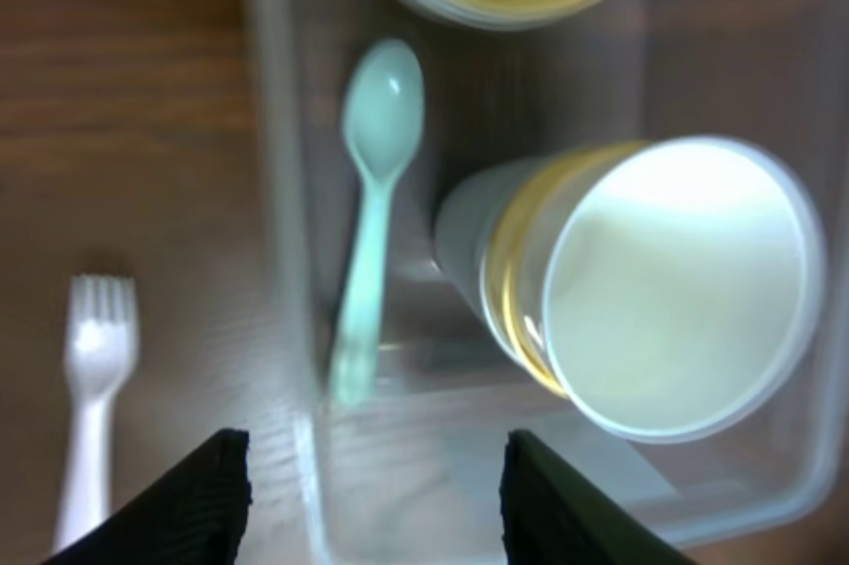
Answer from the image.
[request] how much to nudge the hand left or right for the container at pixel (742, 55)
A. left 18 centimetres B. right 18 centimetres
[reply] B
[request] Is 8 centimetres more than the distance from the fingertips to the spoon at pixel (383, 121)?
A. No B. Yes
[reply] A
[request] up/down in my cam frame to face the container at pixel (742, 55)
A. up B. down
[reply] A
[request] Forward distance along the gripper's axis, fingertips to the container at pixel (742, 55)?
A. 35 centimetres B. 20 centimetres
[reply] B
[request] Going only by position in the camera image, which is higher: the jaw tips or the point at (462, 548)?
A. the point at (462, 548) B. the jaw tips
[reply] B
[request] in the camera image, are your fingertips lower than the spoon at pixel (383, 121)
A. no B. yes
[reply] B
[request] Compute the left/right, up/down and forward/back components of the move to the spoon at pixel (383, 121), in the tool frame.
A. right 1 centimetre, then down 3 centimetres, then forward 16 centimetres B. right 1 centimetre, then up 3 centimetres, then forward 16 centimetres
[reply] B
